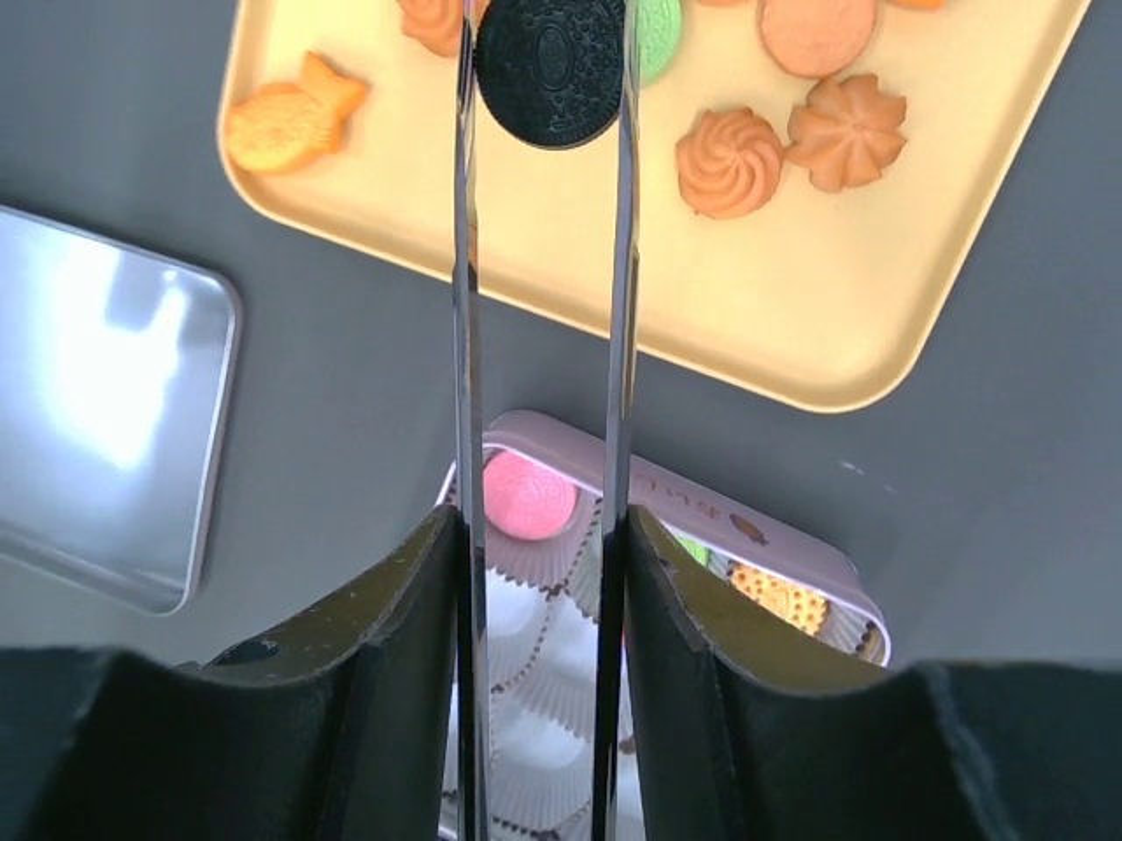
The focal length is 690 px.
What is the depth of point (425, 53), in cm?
28.4
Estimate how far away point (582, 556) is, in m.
0.289
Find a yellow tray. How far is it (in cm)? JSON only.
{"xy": [803, 302], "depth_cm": 28.3}
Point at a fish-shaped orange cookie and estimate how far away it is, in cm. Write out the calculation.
Pixel: (290, 123)
Endpoints: (237, 164), (351, 79)
Span in the image = √((351 - 237)² + (164 - 79)²) = 142 px
Physical span ≈ 6.0 cm
Depth = focal length × physical span / span in the image = 690 × 6.0 / 142 = 29.2 cm
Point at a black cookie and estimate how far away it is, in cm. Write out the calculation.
Pixel: (547, 53)
Endpoints: (477, 74), (621, 74)
Span in the image = 621 - 477 = 144 px
Physical span ≈ 3.9 cm
Depth = focal length × physical span / span in the image = 690 × 3.9 / 144 = 18.7 cm
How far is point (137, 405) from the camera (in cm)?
34.4
